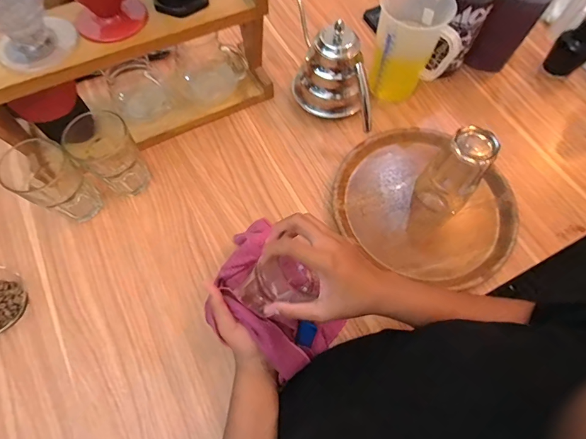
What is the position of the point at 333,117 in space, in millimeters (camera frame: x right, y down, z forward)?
(74, -190, 654)

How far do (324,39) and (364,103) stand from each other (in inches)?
4.82

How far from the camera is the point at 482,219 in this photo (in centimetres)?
57.4

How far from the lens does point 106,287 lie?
537mm

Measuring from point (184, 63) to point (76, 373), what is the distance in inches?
20.70

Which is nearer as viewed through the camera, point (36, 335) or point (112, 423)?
point (112, 423)

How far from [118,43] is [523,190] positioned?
2.231 feet

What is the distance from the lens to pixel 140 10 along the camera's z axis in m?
0.507

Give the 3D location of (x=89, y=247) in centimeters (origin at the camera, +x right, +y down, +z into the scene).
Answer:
(-32.4, 4.5, 56.2)

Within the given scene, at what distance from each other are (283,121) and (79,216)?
38.5 cm

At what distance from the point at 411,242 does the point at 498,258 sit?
130 millimetres

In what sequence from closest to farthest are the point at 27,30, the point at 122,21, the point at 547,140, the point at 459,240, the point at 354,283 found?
the point at 354,283, the point at 27,30, the point at 122,21, the point at 459,240, the point at 547,140

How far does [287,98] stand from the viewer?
686mm

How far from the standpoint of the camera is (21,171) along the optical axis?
603 mm

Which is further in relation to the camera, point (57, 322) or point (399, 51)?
point (399, 51)

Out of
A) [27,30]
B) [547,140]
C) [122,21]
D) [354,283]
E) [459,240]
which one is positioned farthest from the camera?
[547,140]

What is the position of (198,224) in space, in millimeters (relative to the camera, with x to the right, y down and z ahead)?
(-156, 8, 580)

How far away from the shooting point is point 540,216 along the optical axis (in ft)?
1.919

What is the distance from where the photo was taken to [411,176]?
61.8 centimetres

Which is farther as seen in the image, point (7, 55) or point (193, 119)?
point (193, 119)

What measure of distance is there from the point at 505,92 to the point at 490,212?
0.276 metres

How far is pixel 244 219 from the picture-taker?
1.913ft

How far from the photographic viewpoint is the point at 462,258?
1.805 ft
